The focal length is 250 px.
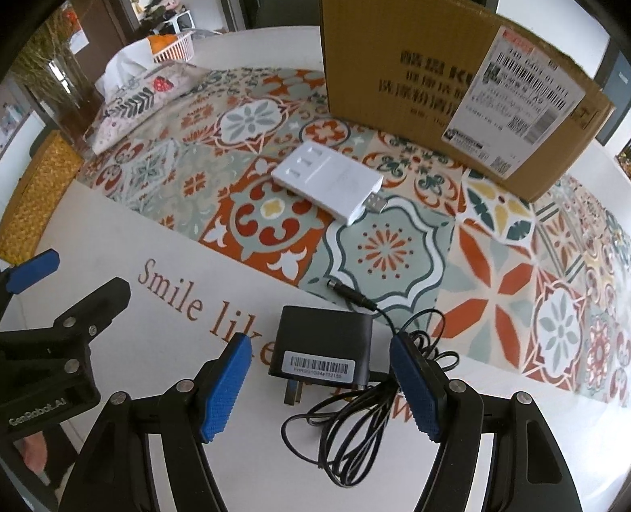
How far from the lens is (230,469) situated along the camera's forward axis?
0.119 m

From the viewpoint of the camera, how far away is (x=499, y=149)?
15.7 cm

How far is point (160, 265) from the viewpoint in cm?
18.6

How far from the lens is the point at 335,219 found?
18.7 cm

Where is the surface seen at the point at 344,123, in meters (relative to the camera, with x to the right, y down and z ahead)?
(0.030, -0.138, 0.232)

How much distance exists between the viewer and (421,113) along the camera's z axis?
0.580 feet

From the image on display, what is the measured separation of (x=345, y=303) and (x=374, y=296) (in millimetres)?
20

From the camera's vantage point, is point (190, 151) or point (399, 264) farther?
point (190, 151)

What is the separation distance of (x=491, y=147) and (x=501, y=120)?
3.2 centimetres

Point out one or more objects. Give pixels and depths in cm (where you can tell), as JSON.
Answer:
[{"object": "plug prongs", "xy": [293, 396], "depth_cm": 12.3}, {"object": "white USB hub", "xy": [329, 182], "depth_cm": 18.0}, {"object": "open cardboard box", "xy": [430, 75], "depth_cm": 13.9}, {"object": "black power adapter", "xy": [322, 343], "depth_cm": 12.3}, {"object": "cord", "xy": [357, 422]}, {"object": "worktop", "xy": [163, 349], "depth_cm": 15.8}]

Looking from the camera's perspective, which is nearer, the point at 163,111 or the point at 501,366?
the point at 501,366

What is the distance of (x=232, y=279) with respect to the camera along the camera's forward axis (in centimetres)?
17.5

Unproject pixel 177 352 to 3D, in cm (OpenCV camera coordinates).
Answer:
(-10.4, 7.1, 15.6)

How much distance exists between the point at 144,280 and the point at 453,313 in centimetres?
25.1

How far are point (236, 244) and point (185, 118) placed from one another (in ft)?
0.782

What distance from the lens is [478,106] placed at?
0.137 metres

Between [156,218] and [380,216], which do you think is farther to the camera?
[156,218]

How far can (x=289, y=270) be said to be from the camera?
0.570ft
